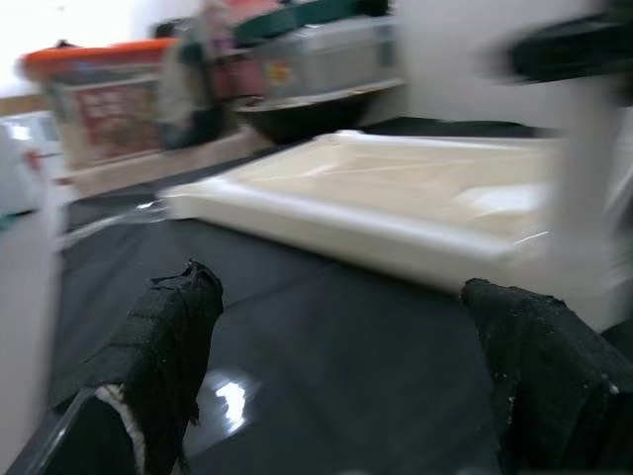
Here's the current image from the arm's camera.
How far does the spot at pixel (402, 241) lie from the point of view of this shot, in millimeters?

~329 millimeters

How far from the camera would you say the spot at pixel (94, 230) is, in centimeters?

~55.2 centimeters

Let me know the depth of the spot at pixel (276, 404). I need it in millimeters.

~234 millimeters

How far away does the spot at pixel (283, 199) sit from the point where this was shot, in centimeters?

~45.6 centimeters

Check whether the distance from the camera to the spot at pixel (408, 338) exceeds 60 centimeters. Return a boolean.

False

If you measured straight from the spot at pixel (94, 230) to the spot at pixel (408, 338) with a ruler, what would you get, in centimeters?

~47.0 centimeters

